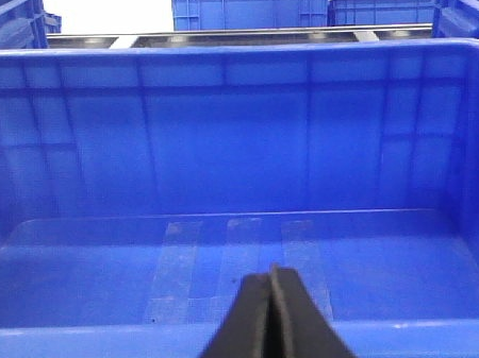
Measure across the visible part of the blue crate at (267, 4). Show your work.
Actual size ≈ 36.6 cm
Opposite edges: (173, 8), (327, 4)
Size in pixels = √((327 - 173)² + (8 - 4)²) = 154 px
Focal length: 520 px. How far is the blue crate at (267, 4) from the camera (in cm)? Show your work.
Distance from the camera = focal length × actual size / size in pixels = 520 × 36.6 / 154 = 123.6 cm
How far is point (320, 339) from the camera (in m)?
0.084
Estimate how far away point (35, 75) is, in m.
0.414
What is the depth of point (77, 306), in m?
0.381
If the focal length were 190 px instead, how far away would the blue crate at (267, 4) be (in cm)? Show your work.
Distance from the camera = focal length × actual size / size in pixels = 190 × 36.6 / 154 = 45.2 cm
